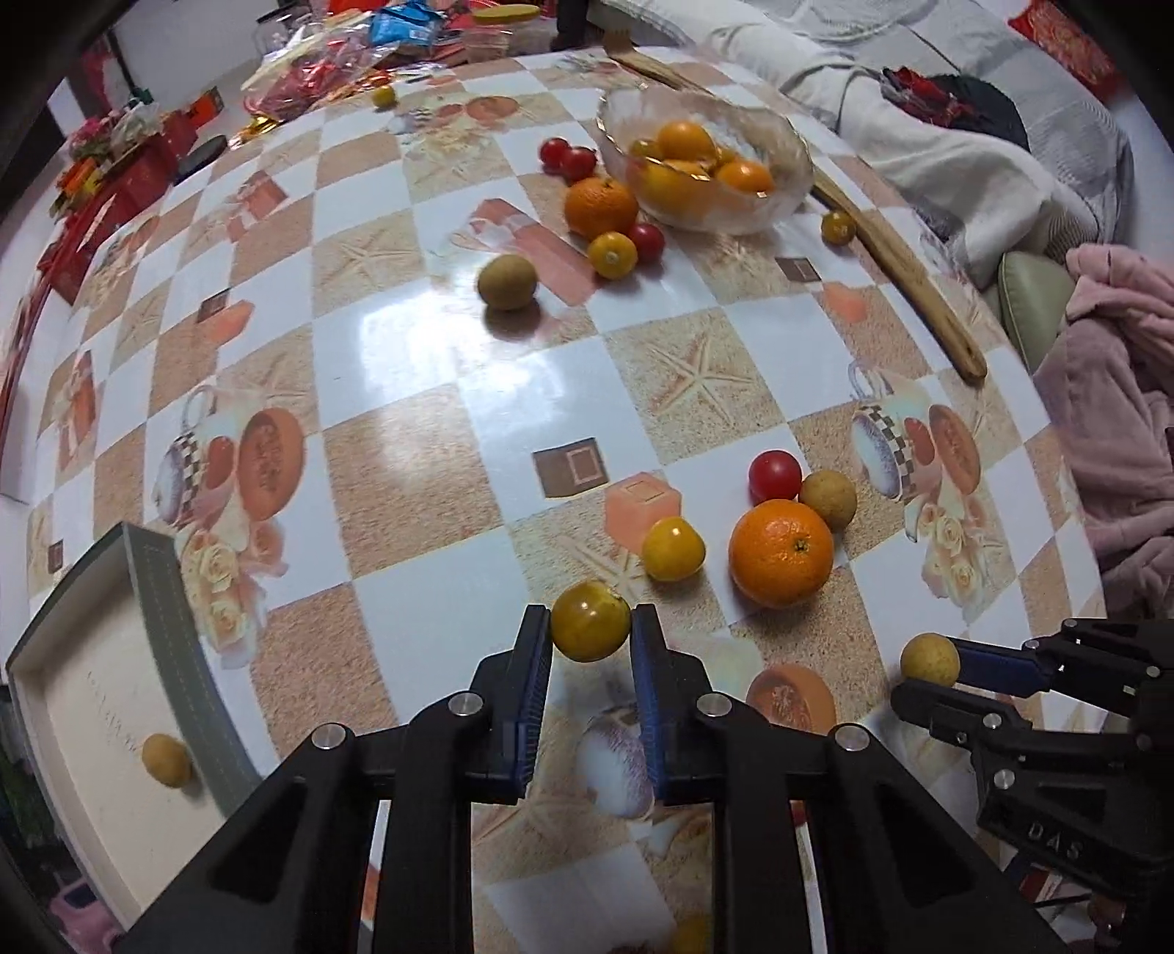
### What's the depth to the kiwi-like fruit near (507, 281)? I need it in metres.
0.171 metres

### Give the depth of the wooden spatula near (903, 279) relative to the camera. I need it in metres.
0.213 metres

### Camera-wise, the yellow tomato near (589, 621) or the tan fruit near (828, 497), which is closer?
The yellow tomato

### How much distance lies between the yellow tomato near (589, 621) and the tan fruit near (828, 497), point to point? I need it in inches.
4.1 inches

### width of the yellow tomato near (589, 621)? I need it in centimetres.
2.0 centimetres

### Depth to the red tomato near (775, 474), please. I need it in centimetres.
16.1 centimetres

